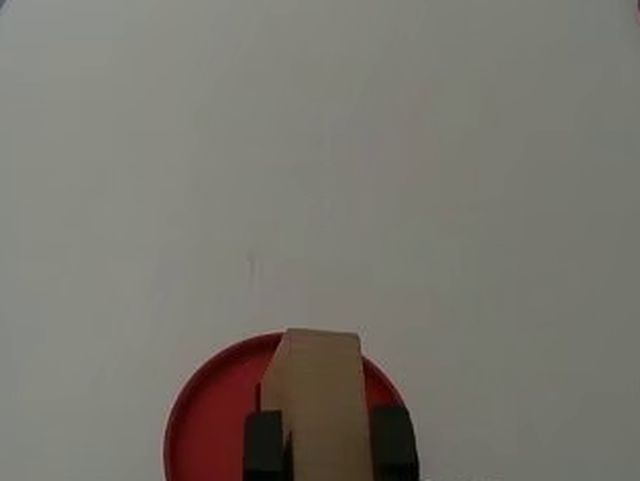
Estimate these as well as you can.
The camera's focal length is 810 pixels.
Is point <392, 5> farther from the camera than the stamp at <318, 396>, or is it the other way around? Tell me briefly. Point <392, 5>, by depth.
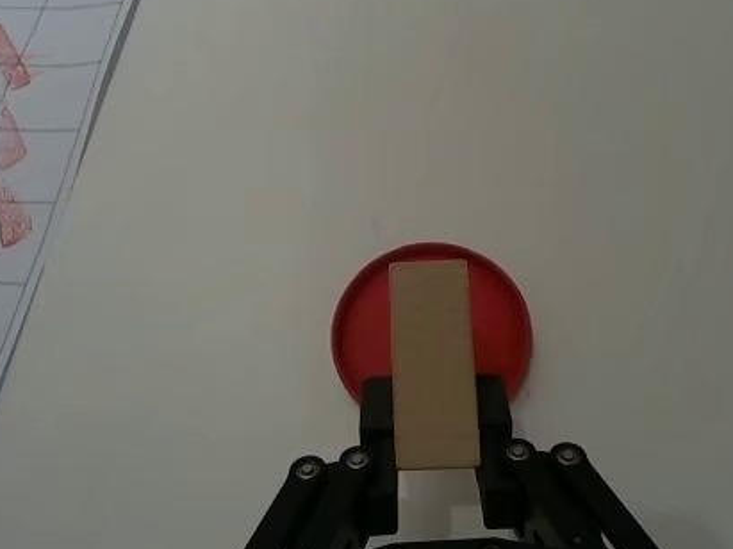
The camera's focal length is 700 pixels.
Is the white bench at <559, 107> farther from the camera than the stamp at <432, 364>, or is it the other way around? Tell me briefly. The white bench, by depth.
